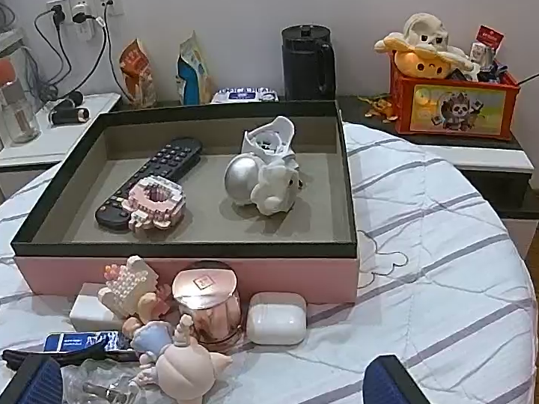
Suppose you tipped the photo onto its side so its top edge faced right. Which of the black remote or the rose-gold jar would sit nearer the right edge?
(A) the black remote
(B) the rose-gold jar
(A) the black remote
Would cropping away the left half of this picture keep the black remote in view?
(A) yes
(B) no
(B) no
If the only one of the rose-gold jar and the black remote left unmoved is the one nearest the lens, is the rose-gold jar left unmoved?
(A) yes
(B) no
(A) yes
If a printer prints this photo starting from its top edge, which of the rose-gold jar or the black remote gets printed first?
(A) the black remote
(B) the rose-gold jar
(A) the black remote
